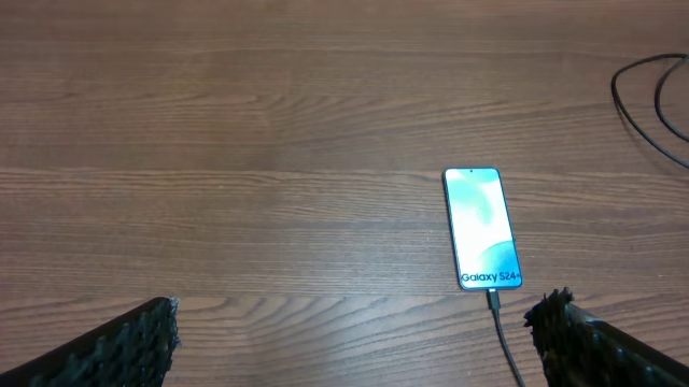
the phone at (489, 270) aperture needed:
7.7 cm.
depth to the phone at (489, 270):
41.9 cm.
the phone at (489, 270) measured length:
15.7 cm.
